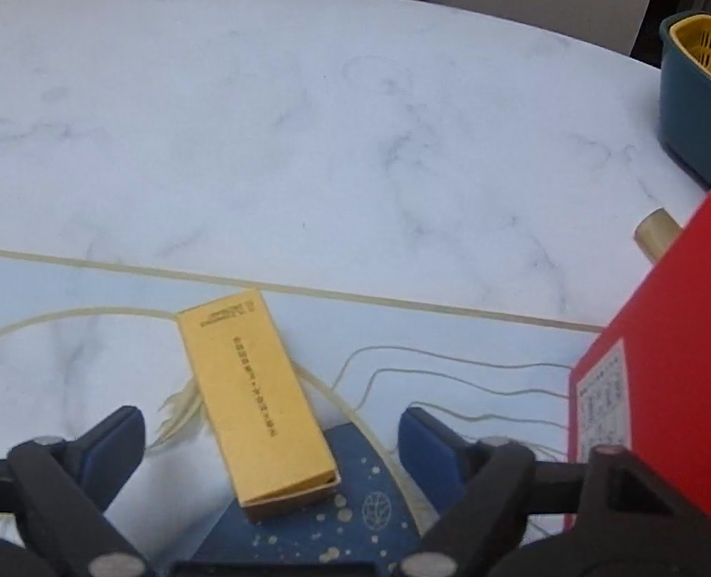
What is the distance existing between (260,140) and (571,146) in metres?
0.19

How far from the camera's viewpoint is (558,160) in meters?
0.29

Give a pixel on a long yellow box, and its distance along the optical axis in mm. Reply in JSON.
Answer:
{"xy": [257, 403], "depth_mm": 156}

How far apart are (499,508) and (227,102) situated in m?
0.28

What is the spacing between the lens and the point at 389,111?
0.974 ft

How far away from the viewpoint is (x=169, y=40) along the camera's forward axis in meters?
0.33

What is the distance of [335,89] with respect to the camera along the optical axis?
305 millimetres

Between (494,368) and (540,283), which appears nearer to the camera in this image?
(494,368)

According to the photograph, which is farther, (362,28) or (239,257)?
(362,28)

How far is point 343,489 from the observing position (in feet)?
0.57

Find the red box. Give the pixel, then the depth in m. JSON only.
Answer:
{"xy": [692, 391], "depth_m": 0.118}

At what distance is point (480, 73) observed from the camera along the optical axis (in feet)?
1.09

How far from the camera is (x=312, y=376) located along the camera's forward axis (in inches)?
7.81

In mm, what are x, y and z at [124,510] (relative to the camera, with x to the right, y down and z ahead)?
(-78, 78, 160)

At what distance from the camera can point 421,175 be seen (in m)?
0.27

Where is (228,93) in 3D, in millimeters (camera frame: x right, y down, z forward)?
(-73, -117, 296)

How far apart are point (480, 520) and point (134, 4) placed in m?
0.45

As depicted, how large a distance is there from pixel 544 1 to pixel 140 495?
1177mm
